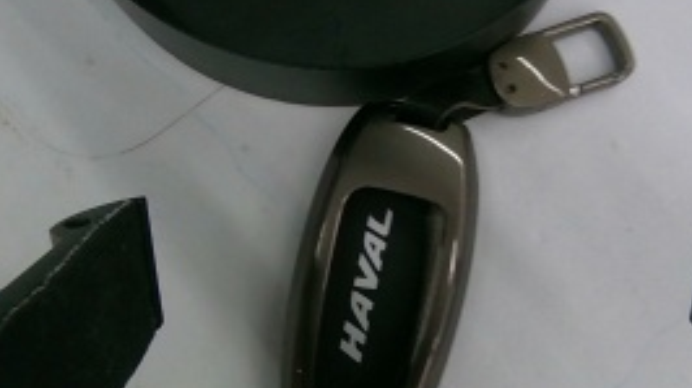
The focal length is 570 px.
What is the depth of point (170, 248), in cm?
14.8
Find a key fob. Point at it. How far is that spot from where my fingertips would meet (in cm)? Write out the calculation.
Where the fingertips would meet: at (408, 227), depth ≈ 11.2 cm
Key fob: at (388, 235), depth ≈ 13.9 cm
Ahead = object depth - fingertip depth = 13.9 - 11.2 = 2.7 cm
Right of the fingertips ≈ -0.3 cm
Down from the fingertips ≈ 0.4 cm
Total distance = √(ahead² + right² + down²) = √(2.7² + (-0.3)² + 0.4²) = 2.7 cm
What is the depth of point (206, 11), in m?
0.158
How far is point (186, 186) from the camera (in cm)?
15.1
